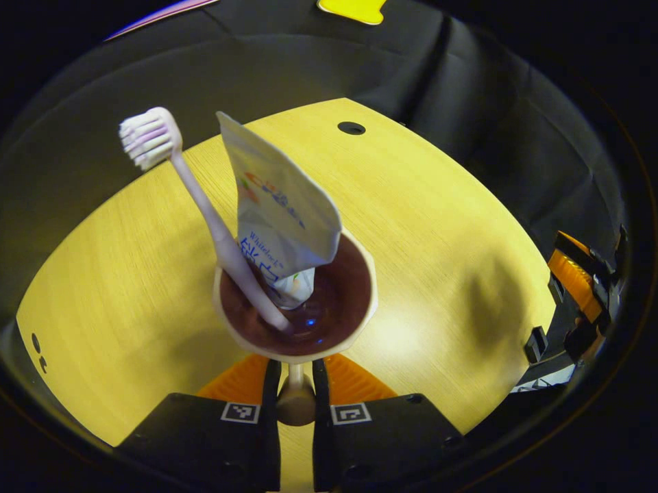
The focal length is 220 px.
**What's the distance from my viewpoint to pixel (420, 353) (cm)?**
Roughly 19.9 centimeters.

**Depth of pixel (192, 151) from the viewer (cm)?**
Roughly 28.1 centimeters.

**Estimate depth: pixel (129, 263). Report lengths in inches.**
Roughly 7.4 inches.

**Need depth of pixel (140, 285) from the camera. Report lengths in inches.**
Roughly 7.1 inches.

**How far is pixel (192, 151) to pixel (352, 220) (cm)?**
Roughly 28.9 centimeters.

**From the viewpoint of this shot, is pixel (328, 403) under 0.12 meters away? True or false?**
True.

